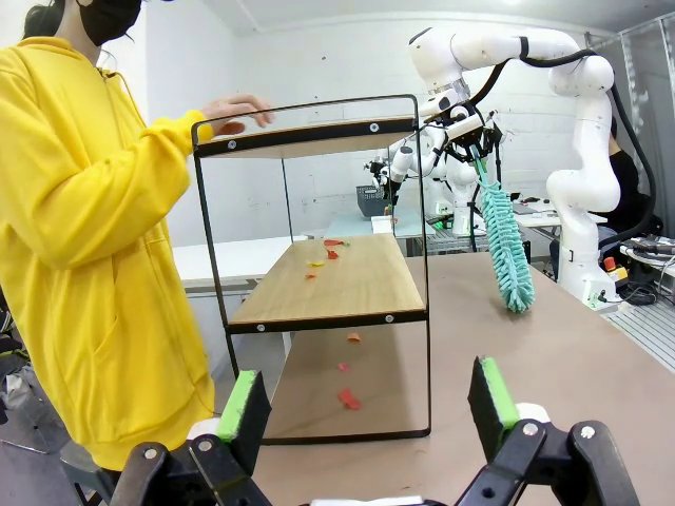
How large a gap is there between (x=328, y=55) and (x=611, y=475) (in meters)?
3.90

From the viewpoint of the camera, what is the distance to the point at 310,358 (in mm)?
612

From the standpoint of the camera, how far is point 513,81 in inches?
132.55

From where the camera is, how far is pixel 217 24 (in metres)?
2.73

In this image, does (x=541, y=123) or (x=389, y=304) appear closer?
(x=389, y=304)

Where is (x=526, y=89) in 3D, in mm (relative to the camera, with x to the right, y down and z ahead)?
(1968, -1769, 3378)

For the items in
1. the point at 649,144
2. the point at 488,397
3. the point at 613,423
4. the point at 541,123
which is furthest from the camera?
the point at 541,123

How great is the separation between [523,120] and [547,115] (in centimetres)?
32.1

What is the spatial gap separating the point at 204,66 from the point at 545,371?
2.90m

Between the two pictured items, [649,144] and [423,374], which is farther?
[649,144]

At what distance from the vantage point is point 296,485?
13.51 inches

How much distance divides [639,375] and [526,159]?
368.3cm

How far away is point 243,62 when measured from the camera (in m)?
3.38

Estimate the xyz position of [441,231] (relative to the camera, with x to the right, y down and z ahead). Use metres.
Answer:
(0.629, -0.167, 2.265)

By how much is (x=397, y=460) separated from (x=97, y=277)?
1.385 ft

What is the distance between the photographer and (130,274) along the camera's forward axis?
0.48m

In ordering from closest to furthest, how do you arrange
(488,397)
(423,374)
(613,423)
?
1. (488,397)
2. (613,423)
3. (423,374)

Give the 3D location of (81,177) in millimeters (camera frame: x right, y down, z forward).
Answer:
(-294, -93, 364)

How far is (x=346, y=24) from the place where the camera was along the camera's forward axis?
3.30 metres

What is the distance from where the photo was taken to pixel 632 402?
1.206ft

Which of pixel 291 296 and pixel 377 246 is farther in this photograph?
pixel 377 246

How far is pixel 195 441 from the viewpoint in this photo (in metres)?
0.11

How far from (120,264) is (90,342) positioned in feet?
0.38
